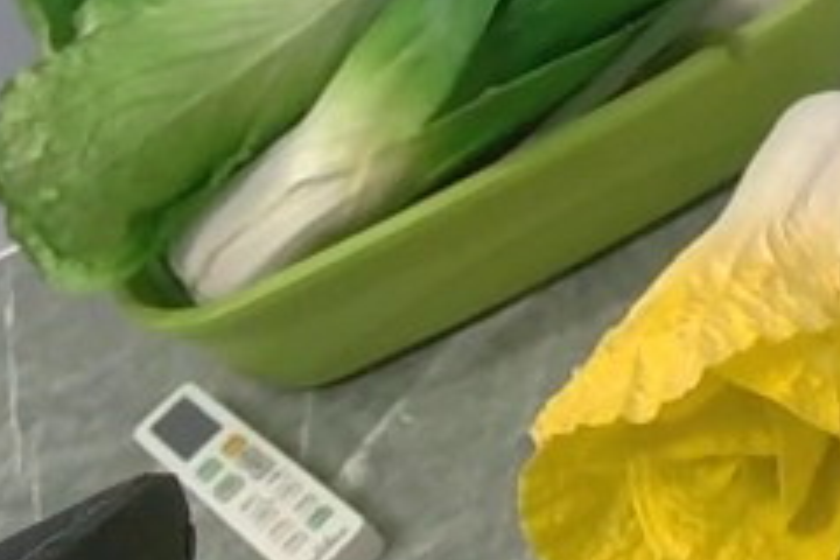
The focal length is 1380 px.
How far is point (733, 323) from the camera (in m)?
0.396
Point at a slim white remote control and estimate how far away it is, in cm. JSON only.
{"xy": [229, 467], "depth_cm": 56.6}
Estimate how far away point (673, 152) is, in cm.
56.1
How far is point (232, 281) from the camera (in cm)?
54.5
